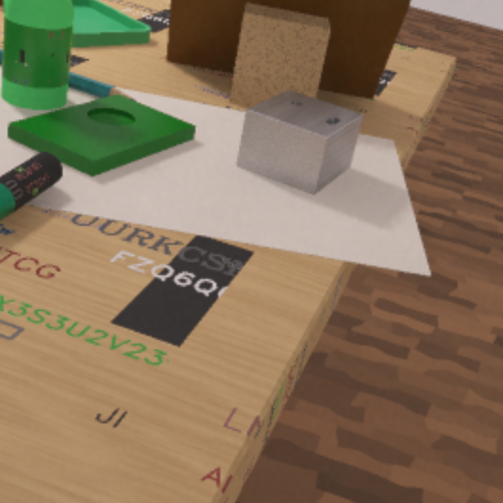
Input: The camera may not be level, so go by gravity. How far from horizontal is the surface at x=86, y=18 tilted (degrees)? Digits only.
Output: 1
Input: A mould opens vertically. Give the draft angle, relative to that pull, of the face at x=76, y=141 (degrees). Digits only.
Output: 89
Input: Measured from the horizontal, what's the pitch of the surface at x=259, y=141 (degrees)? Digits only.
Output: 90
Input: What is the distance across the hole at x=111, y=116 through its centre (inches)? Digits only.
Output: 1.2
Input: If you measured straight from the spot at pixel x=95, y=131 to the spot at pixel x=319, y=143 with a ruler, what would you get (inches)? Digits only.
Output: 5.4
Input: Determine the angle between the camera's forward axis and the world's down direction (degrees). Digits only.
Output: 61
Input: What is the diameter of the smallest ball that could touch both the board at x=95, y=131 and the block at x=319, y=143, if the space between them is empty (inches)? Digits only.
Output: 1.6
